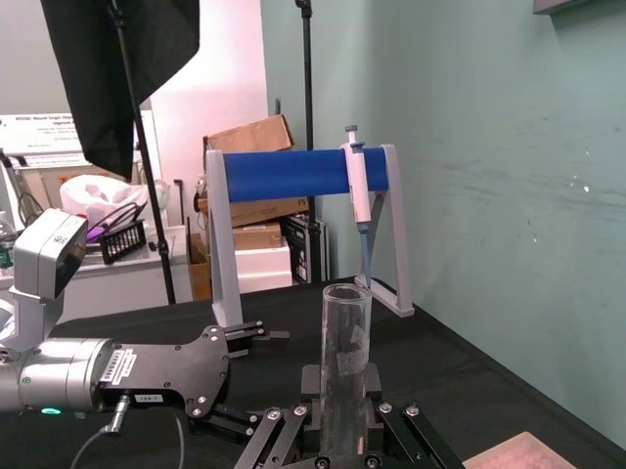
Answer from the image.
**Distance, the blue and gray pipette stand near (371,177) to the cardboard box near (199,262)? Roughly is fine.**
~182 cm.

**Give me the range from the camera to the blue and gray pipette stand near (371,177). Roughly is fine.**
~62 cm.

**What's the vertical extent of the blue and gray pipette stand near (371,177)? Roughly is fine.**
~26 cm.

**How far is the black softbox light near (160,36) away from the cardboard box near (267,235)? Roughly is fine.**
~93 cm.

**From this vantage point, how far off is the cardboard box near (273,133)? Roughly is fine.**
~173 cm.

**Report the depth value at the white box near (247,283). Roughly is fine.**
~173 cm.

